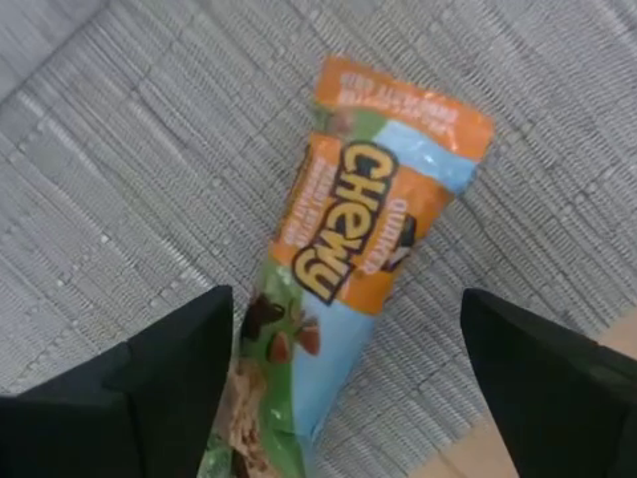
(1) The grey mat at x=63, y=173 — depth? [centimeters] Number only.
Solution: 12.1
(2) What's the camera's distance to the spot at pixel x=232, y=178? [centimeters] Number only.
Solution: 11.7
(3) Let me know the depth of the spot at pixel x=323, y=113. [centimeters] Number only.
Solution: 10.0
(4) Out of the spot at pixel x=250, y=225 and the spot at pixel x=312, y=373, which is closer in?
Solution: spot at pixel x=312, y=373
(5) Estimate the camera's range to the spot at pixel x=451, y=210. [centimeters] Number only.
Solution: 11.4
(6) Give me the range from the camera to the spot at pixel x=280, y=231. [centimeters] Number only.
Solution: 10.0
